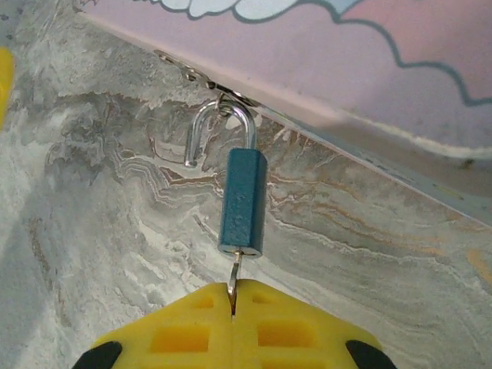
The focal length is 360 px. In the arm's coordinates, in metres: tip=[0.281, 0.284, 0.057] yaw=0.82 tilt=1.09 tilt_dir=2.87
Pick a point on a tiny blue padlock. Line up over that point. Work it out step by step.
Tiny blue padlock: at (243, 205)
Spot straight below the gripper: (314, 310)
Error right in the picture ≈ 0.013 m (as if seen from straight overhead; perspective puts the point's pixel left of the landing spot)
Error up in the picture ≈ 0.019 m
Picture right, in the arm's axes = (cos(yaw), sin(yaw)) = (cos(0.82), sin(0.82)) = (0.682, 0.731)
Picture up, in the arm's axes = (-sin(yaw), cos(yaw)) = (-0.731, 0.682)
Move = error right × picture right + error up × picture up = 0.013 × (0.682, 0.731) + 0.019 × (-0.731, 0.682) = (-0.005, 0.022) m
Target = tip + move = (0.281, 0.284) + (-0.005, 0.022) = (0.276, 0.306) m
Length of the move = √((-0.005)² + 0.022²) = 0.023 m
Already lined up (within 0.02 m)? 0.023 ≥ 0.02, so no
